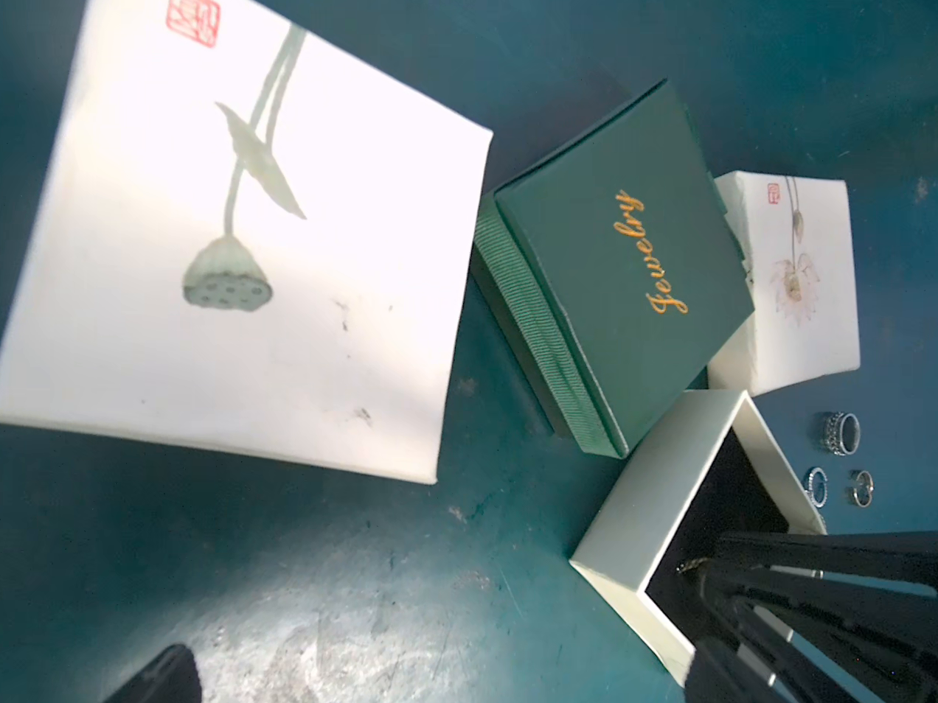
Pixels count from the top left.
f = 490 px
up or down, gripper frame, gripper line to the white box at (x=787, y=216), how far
The gripper's vertical error to the white box at (x=787, y=216), expressed in its own frame, is 43 millimetres up.
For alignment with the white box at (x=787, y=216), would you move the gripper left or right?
The white box at (x=787, y=216) lies to the gripper's right.
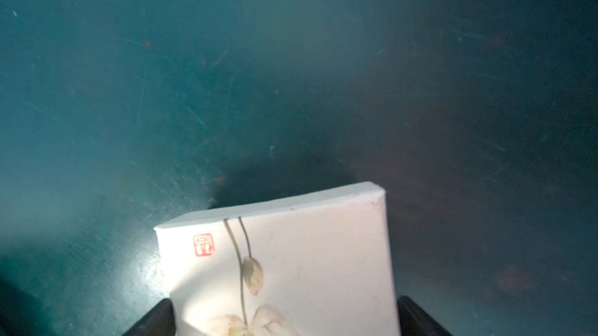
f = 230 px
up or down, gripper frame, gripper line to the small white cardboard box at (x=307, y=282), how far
The gripper's vertical error to the small white cardboard box, expressed in its own frame, is 31 millimetres up.
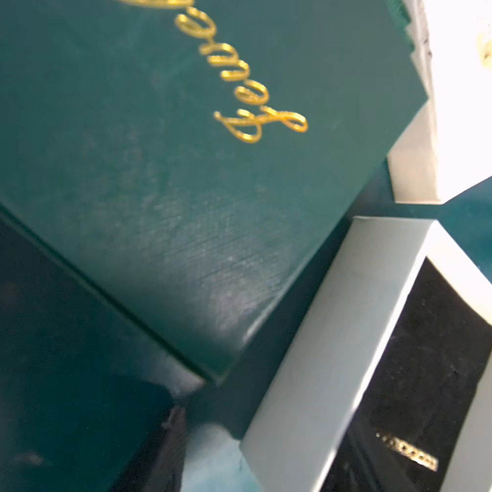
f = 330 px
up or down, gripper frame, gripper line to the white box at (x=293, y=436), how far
The gripper's vertical error to the white box at (x=293, y=436), expressed in its own frame, is 3 millimetres down.
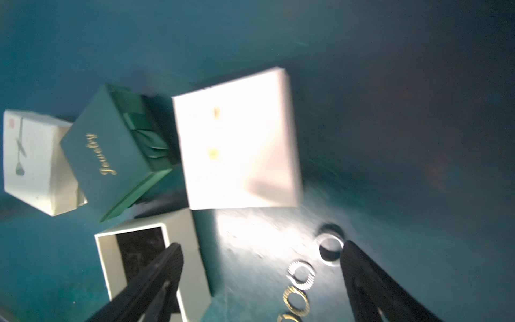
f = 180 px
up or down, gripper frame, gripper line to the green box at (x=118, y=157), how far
The gripper's vertical error to the green box at (x=118, y=157), expressed in its own frame, is 20 millimetres up.
